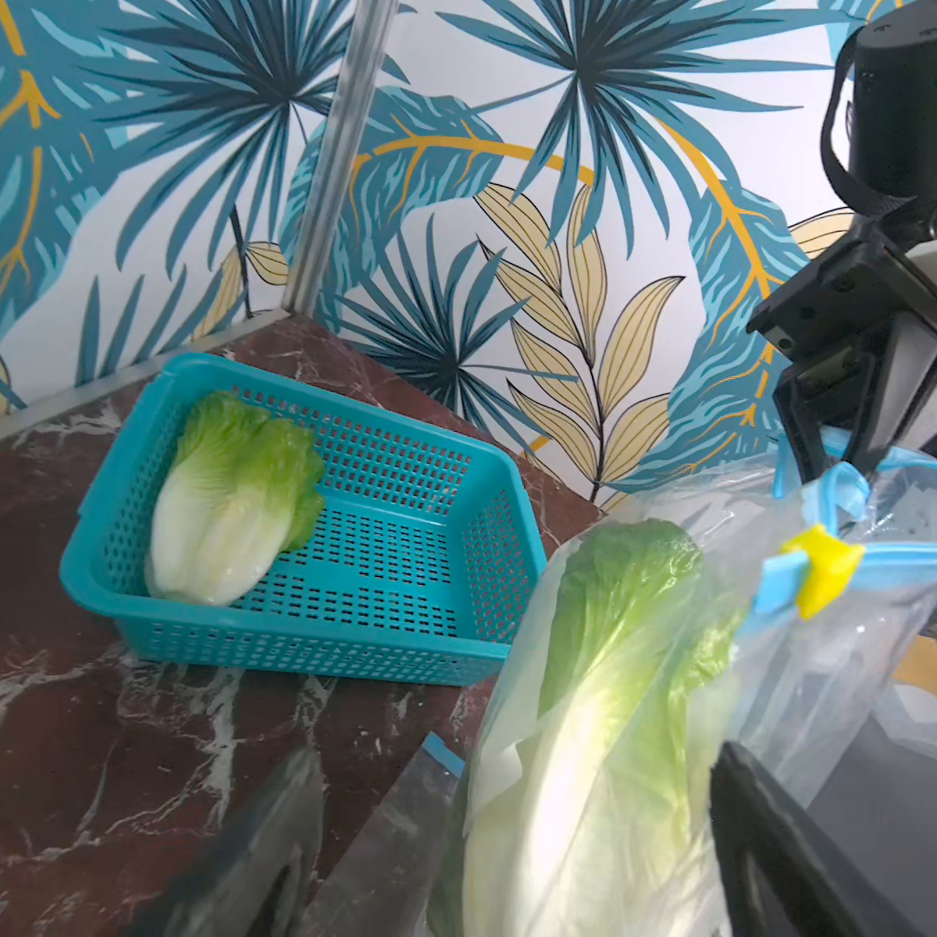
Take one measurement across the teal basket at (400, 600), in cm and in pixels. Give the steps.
Real size ≈ 24.7 cm
Edges: (269, 669), (353, 401)
Apparent size = √((353 − 269)² + (669 − 401)²) = 281 px
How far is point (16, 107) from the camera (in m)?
0.375
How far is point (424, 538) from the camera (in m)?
0.603
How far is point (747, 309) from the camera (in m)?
0.716
